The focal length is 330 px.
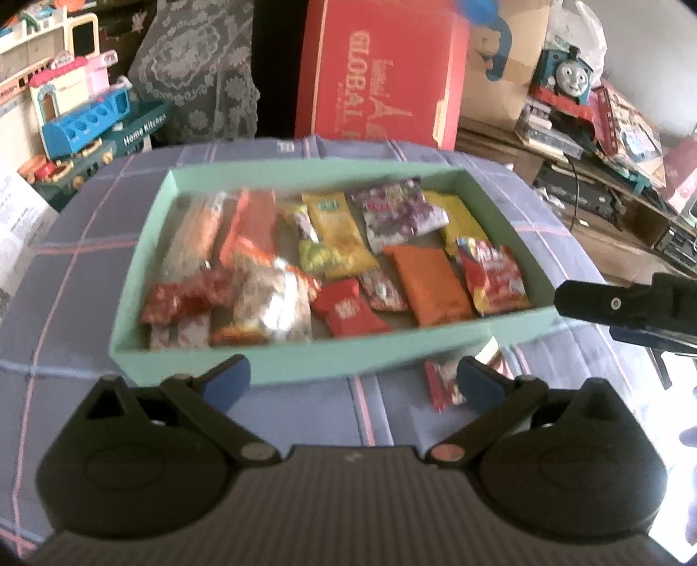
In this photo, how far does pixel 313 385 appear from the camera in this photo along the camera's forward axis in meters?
0.239

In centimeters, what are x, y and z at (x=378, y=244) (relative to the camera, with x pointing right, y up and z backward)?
(2.8, 3.6, -33.6)

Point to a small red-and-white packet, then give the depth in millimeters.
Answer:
(443, 383), 243 millimeters

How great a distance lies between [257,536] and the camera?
0.121ft

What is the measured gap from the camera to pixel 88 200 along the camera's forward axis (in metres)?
0.353

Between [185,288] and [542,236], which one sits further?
[542,236]

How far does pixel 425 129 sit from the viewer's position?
0.612 meters

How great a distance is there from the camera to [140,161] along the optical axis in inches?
17.02

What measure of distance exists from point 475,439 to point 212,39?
1094 millimetres

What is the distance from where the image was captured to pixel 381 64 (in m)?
0.539

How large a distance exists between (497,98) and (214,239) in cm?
72.8

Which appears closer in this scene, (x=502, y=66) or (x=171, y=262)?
(x=171, y=262)

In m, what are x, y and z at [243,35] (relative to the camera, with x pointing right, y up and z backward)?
(-0.312, 0.703, -0.702)

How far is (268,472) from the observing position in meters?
0.052

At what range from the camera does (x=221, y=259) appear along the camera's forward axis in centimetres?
28.7

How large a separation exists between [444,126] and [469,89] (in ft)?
0.515

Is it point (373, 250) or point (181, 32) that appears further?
point (181, 32)

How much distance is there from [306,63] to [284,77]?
0.221 meters
